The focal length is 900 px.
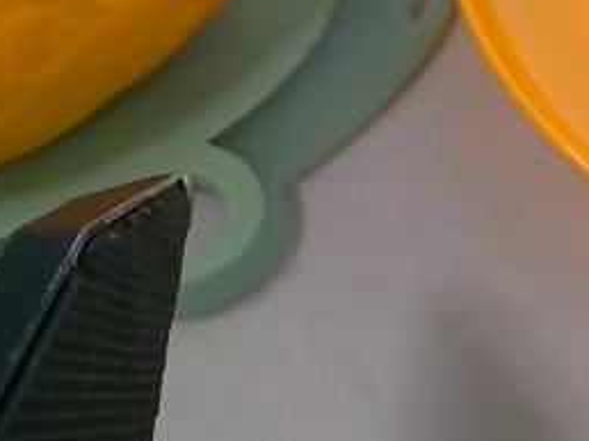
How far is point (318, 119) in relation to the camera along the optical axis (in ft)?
0.631

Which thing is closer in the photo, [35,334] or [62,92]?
[35,334]

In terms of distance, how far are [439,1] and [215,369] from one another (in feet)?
0.340

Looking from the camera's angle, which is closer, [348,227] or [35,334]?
[35,334]

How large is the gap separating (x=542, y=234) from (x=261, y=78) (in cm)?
6.9

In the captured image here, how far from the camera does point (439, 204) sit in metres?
0.181

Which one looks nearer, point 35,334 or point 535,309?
point 35,334

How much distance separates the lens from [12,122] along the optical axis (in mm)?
158

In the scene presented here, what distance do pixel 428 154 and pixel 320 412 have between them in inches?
2.34

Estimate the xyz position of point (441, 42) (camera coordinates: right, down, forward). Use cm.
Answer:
(3.4, -4.1, 20.5)

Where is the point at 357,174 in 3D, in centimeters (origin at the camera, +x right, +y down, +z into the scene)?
(1.3, -0.9, 18.5)

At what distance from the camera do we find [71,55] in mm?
156

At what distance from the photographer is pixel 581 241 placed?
176mm

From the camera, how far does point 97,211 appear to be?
87 mm

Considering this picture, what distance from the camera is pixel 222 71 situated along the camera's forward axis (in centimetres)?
19.7

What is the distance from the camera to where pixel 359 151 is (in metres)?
0.189

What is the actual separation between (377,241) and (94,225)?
10.2 cm

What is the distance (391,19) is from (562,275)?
75mm

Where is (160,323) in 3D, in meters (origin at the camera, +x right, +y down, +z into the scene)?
(-0.013, 0.010, 0.095)

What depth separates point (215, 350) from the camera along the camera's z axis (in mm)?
166
